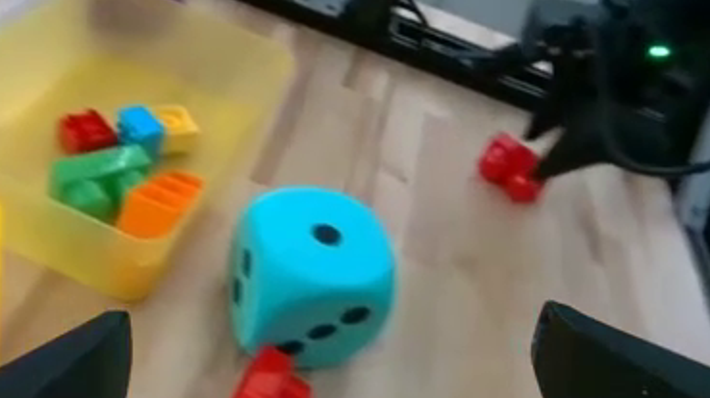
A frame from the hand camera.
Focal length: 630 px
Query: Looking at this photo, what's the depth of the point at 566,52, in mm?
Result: 483
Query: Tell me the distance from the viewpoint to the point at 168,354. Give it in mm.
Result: 348
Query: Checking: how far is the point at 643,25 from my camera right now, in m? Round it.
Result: 0.47
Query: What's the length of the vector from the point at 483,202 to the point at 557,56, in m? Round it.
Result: 0.14
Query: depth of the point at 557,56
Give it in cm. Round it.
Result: 49
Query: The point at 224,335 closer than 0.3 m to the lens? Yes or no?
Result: No
